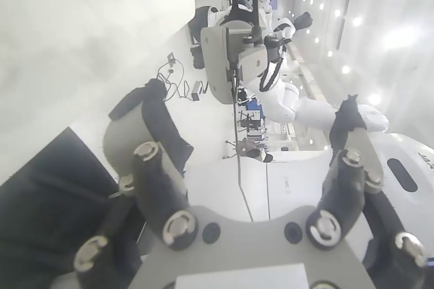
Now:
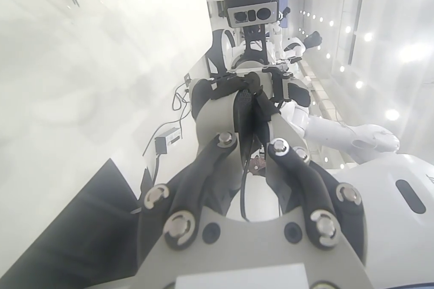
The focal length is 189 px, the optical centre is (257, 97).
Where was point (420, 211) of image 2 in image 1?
[411, 189]
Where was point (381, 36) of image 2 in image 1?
[369, 21]
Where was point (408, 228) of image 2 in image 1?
[399, 206]
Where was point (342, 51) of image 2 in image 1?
[331, 36]
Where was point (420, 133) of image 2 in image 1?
[399, 116]
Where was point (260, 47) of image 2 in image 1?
[250, 8]
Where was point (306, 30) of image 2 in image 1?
[296, 13]
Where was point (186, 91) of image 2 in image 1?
[169, 71]
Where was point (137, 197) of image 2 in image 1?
[114, 178]
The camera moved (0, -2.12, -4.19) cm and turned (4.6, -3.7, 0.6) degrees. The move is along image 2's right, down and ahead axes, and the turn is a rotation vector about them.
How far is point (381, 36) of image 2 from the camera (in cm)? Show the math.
Same point in image 1: (369, 21)
Lens distortion: small
Corrected for the turn = (369, 21) rotated by (-4.6, 3.7, -0.6) degrees = (382, 34)
Shift in y = 34 - 36 = -2 px, too small to triangulate
Depth by eye ≈ 478.8 cm
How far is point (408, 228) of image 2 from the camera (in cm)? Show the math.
Same point in image 1: (399, 206)
Lens distortion: small
Corrected for the turn = (399, 206) rotated by (-4.6, 3.7, -0.6) degrees = (429, 232)
Shift in x = 429 - 408 = 21 px
Pixels from centre = 429 - 257 = 172 px
Depth = (focal length · move right - pixels from centre · move ahead) / shift = (189 · 0 - 172 · (-4.19)) / 21 = (0 - (-720.68)) / 21 = 720.68 / 21 = 34.3 cm
